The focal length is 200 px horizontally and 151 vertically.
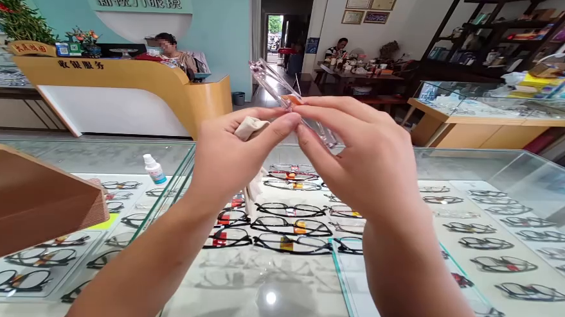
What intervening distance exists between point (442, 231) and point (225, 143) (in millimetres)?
828

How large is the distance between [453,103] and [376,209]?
2.595m

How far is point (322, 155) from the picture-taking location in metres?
0.174

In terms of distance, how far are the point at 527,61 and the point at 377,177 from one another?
306.1 cm

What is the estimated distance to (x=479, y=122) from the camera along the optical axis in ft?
6.119

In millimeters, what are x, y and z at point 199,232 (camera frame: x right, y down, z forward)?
(-83, 95, 207)

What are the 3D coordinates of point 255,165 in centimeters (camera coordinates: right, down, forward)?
(-2.4, 0.7, 18.1)

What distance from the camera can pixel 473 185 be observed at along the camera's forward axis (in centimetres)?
94.3

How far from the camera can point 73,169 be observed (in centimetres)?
80.9

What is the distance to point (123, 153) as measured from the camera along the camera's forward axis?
2.904ft

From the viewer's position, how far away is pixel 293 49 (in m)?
5.236

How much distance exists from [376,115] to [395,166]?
5.4cm

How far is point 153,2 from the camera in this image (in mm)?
2004

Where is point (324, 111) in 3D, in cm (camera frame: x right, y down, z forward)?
(3.6, -5.4, 16.9)

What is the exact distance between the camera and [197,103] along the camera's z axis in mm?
1831

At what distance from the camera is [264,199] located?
2.444 feet
